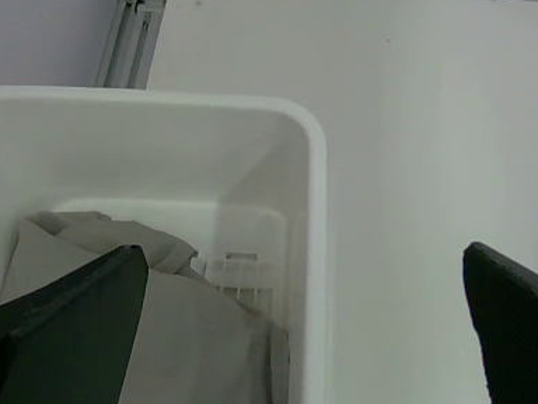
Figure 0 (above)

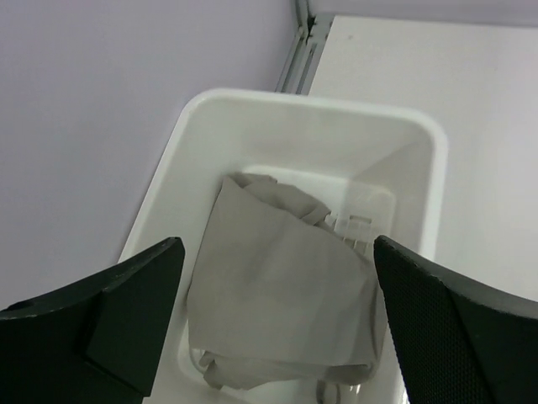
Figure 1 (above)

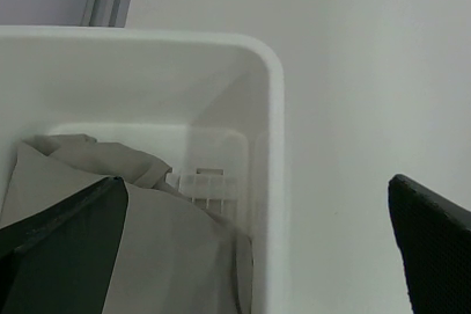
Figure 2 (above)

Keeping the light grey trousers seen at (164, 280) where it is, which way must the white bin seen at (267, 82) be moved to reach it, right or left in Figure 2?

Left

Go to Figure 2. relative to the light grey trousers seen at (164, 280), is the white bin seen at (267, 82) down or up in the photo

Up

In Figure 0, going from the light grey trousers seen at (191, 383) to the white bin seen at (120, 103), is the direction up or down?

Up

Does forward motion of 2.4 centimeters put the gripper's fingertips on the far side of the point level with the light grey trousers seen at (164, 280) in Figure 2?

No

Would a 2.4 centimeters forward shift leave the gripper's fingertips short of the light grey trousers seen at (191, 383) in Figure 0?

Yes

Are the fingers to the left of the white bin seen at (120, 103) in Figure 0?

No

